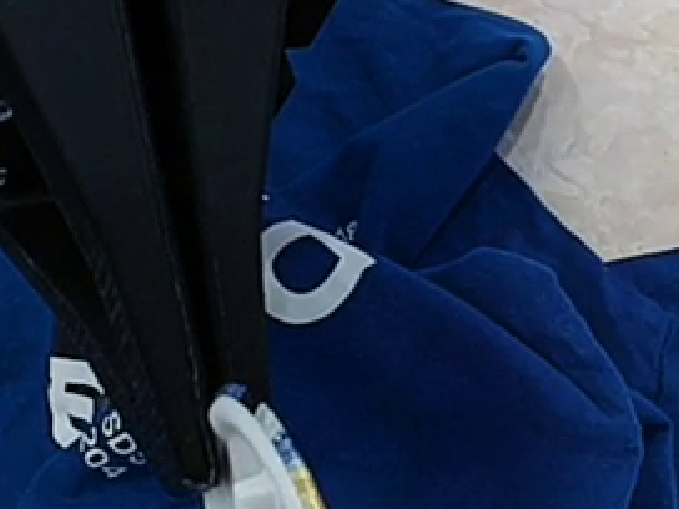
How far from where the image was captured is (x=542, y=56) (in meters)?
0.354

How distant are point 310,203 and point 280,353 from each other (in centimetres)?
14.5

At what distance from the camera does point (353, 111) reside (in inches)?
14.67

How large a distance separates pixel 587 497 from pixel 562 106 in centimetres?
23.1

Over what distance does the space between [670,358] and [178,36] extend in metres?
0.218

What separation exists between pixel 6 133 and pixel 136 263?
0.037 metres

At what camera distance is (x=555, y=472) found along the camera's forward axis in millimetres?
179

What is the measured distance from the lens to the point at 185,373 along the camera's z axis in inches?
4.17

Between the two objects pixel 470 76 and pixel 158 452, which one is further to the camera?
pixel 470 76

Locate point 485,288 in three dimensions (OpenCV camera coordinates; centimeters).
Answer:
(3.5, 0.8, 20.3)

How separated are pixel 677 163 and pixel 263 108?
0.273 m

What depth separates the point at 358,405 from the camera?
0.630 feet

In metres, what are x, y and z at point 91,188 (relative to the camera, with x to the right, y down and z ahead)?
(-0.031, -0.008, 0.102)

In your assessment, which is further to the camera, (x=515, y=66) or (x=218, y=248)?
(x=515, y=66)

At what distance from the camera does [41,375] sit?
30.3cm

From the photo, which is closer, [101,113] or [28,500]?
[101,113]

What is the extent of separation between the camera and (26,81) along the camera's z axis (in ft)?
0.326

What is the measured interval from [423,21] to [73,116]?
1.064ft

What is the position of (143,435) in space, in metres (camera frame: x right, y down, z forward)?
(-0.027, 0.025, 0.114)

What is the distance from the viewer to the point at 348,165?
32.9 cm

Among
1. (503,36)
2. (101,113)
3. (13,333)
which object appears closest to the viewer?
(101,113)

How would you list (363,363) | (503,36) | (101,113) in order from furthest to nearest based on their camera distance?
(503,36), (363,363), (101,113)

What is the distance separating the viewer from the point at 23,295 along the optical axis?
32.3 cm
